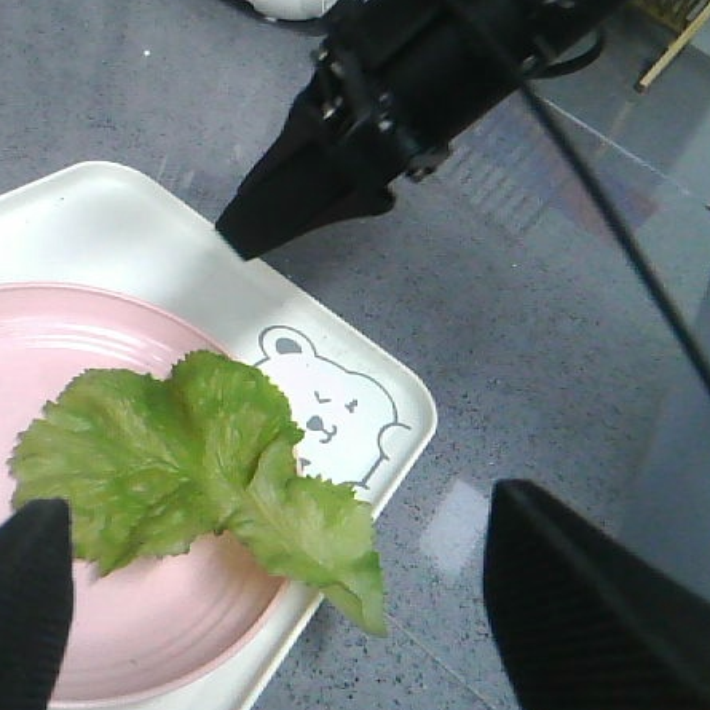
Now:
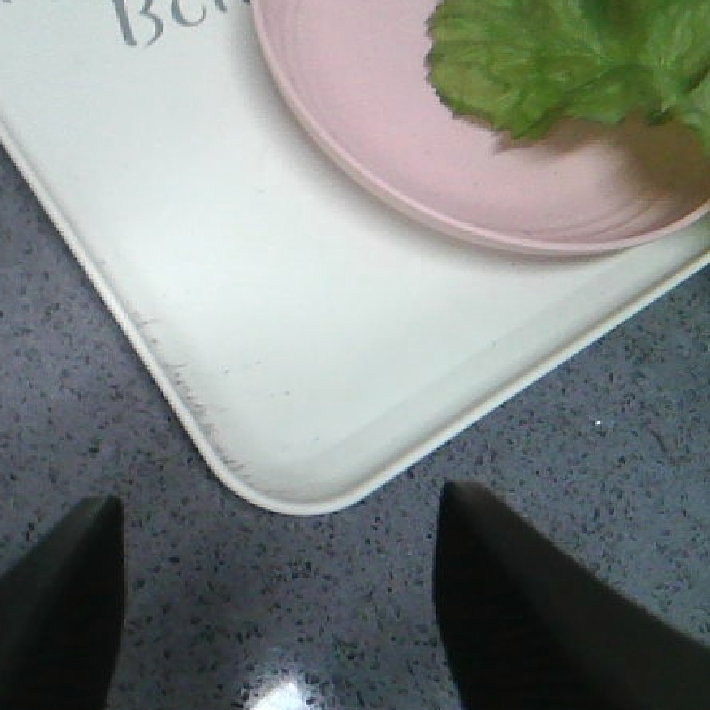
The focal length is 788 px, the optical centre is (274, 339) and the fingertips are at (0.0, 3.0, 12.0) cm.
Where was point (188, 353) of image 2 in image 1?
out of view
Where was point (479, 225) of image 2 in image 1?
[82, 679]
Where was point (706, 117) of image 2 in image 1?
[258, 520]
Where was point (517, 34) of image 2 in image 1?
[94, 461]
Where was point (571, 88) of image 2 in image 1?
[151, 502]
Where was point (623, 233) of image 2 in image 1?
[221, 633]
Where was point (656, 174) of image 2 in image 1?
[238, 560]
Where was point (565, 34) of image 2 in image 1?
[138, 450]
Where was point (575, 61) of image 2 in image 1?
[150, 473]
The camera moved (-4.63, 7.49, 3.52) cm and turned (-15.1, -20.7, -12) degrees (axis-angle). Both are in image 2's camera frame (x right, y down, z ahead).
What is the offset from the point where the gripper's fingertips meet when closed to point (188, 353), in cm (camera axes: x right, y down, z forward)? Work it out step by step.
In image 1: out of view, so can't triangulate
Depth by eye ~ 25.1 cm
Right of the camera = (x - centre x) * depth / focal length = (188 - 274) * 25.1 / 788 = -2.7 cm
Down from the camera = (y - centre y) * depth / focal length = (353 - 339) * 25.1 / 788 = 0.4 cm
Offset = (right, down, depth) - fingertips = (-2.7, 0.4, 25.1) - (0.0, 3.0, 12.0) = (-2.7, -2.6, 13.1) cm
Between the fingers? no
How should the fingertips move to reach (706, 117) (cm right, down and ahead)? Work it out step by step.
In image 1: (258, 520)
Lens distortion: small
Corrected for the turn = (258, 520) rotated by (15.1, 20.7, 12) degrees = (532, 336)
Disparity in y = 336 - 117 = 219 px
Pixels from centre = 336 - 339 = -3 px
Depth = (focal length * move down - pixels from centre * move ahead) / disparity = (788 * 7.49 - (-3) * 3.52) / 219 = (5902.12 - (-10.56)) / 219 = 5912.68 / 219 = 27.0 cm
Right of the camera ~ 14.6 cm
Down from the camera ~ -7.5 cm
Offset = (right, down, depth) - fingertips = (14.6, -7.5, 27.0) - (0.0, 3.0, 12.0) = (14.6, -10.5, 15.0) cm
Between the fingers? no
